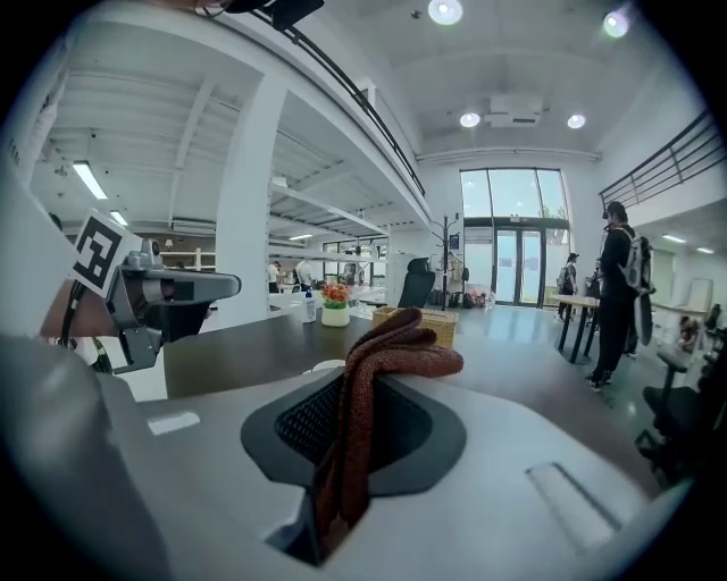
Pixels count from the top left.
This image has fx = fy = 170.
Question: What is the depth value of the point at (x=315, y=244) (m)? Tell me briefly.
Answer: Its depth is about 5.70 m.

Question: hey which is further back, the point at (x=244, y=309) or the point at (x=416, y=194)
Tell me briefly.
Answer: The point at (x=416, y=194).

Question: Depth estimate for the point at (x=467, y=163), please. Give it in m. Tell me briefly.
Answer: Its depth is about 4.31 m.

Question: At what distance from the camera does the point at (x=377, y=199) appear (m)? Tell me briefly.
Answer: Looks like 3.72 m.

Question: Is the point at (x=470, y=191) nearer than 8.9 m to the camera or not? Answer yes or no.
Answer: Yes.

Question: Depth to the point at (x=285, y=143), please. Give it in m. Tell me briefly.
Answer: It's 1.73 m away.

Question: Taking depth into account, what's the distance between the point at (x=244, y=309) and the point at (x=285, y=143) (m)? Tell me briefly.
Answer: Roughly 2.18 m.

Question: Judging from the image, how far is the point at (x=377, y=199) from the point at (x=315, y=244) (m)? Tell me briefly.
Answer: Just about 2.87 m.

